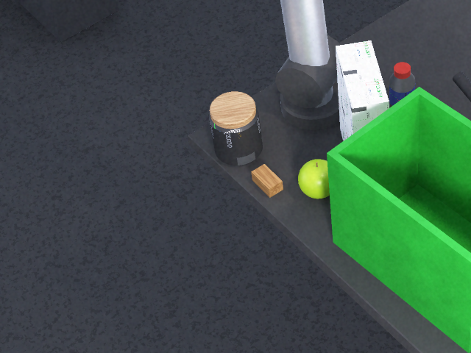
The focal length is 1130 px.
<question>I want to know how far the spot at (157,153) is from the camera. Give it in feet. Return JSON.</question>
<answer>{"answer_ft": 9.7}</answer>
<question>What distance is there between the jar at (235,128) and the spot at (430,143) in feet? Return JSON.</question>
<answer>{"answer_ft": 1.1}</answer>
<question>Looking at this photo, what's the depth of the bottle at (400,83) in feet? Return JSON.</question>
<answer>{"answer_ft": 6.6}</answer>
